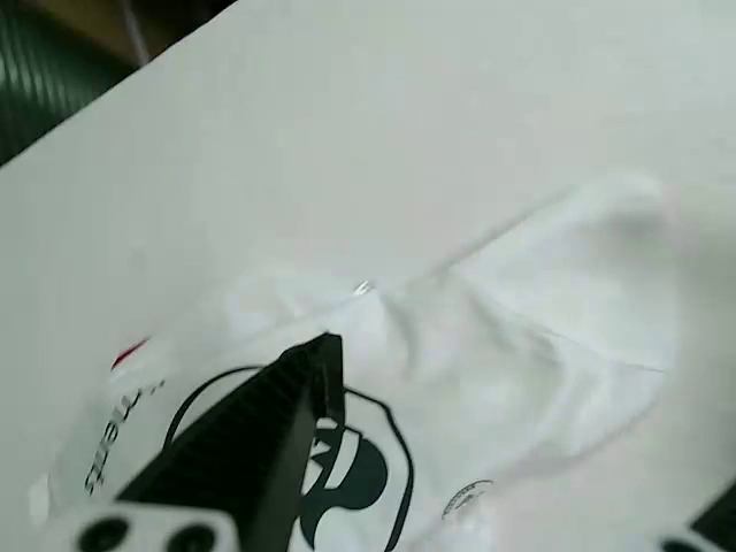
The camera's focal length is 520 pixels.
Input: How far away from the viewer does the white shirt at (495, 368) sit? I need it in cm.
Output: It's roughly 27.7 cm from the lens.
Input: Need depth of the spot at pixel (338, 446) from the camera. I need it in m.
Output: Around 0.295 m.
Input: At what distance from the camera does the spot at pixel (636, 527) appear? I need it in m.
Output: Its depth is about 0.245 m.
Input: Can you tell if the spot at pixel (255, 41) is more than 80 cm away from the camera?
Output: Nope
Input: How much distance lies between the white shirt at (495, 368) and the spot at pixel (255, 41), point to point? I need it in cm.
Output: Around 27.0 cm, point to point.
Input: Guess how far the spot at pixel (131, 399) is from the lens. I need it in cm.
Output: The spot at pixel (131, 399) sits about 33.5 cm away.
